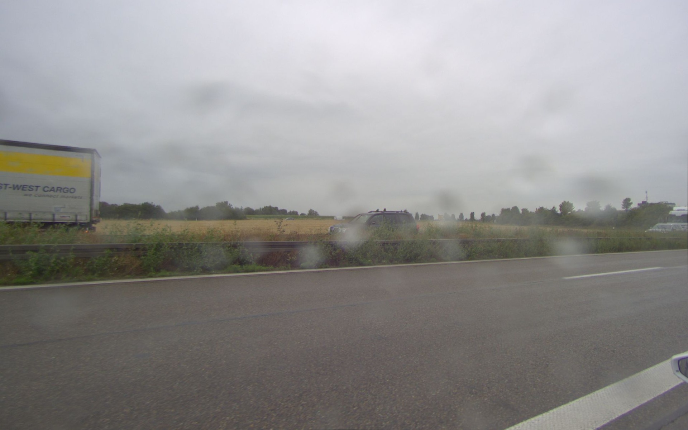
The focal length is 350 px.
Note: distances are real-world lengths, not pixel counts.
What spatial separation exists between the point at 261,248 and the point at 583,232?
18.1 m

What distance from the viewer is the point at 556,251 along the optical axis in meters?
16.6

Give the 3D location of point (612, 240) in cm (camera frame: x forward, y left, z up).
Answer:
(1959, -1477, -120)

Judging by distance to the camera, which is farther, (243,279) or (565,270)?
(565,270)

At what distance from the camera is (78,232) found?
28.3 ft

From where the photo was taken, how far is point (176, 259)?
31.0 feet

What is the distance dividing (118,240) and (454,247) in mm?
10802

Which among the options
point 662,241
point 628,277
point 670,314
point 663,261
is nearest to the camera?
point 670,314

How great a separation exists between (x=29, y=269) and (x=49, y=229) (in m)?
0.95

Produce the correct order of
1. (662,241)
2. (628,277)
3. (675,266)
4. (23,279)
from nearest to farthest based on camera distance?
(23,279) < (628,277) < (675,266) < (662,241)

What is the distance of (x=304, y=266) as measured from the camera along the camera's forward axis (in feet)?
33.4

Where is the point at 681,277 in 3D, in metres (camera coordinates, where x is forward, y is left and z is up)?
(9.68, -9.18, -1.59)

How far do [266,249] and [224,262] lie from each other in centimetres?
127

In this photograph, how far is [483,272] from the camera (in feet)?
31.7

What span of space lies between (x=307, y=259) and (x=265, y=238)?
56.4 inches

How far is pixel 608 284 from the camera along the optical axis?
8.34m

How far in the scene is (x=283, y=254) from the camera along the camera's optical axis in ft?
34.0

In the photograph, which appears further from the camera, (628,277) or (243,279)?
(628,277)

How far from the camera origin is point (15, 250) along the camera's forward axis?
7467 mm

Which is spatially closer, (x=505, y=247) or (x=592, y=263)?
(x=592, y=263)

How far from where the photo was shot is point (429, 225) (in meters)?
16.1

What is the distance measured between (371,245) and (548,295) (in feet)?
18.2

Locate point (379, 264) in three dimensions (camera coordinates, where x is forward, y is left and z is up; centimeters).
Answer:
(1128, -105, -143)
